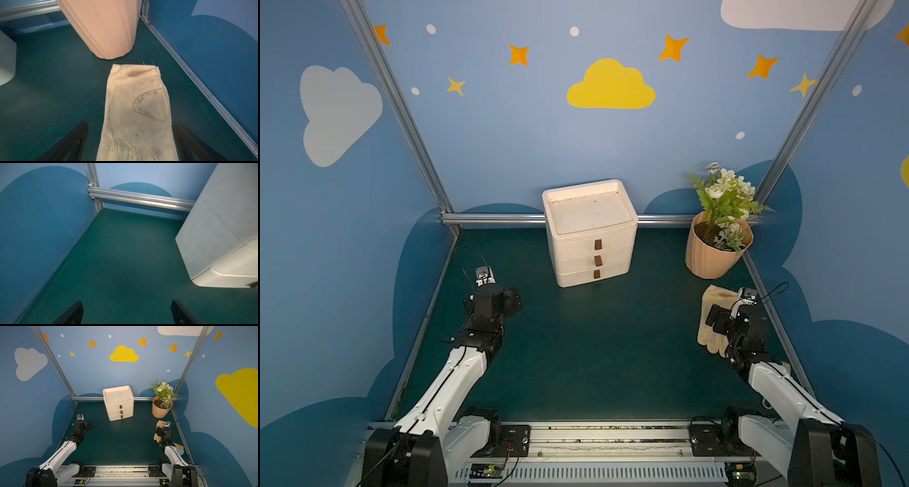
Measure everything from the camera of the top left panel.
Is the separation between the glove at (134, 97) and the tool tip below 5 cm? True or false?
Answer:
false
